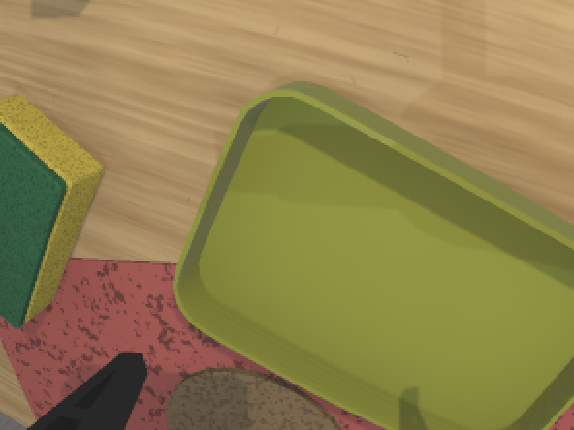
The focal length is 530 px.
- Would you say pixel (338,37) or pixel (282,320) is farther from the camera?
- Pixel (282,320).
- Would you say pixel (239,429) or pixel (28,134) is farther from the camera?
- Pixel (239,429).
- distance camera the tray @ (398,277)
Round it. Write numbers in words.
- Twenty centimetres.
